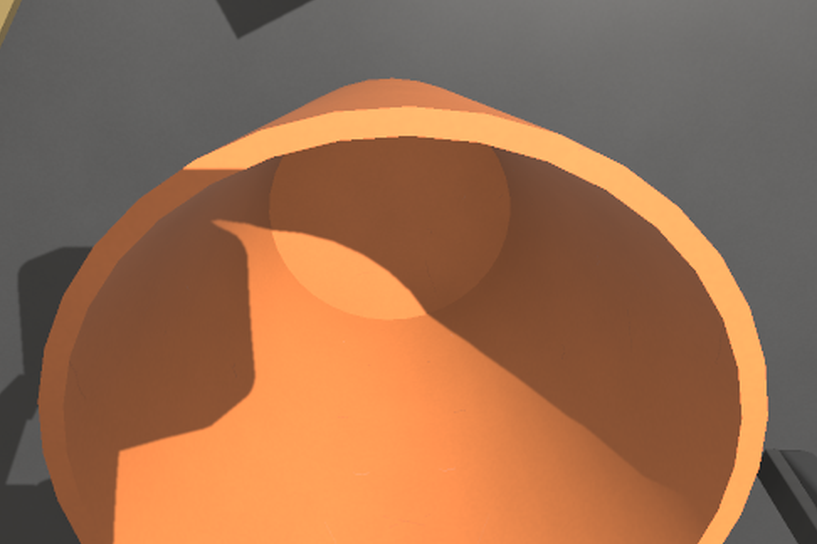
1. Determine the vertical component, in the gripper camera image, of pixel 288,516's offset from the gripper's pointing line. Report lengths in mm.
31 millimetres down.
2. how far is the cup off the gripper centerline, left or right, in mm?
From here, 9 millimetres right.
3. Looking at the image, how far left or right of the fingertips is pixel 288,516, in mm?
Should be 12 millimetres left.
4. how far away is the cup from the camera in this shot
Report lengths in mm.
Around 154 millimetres.
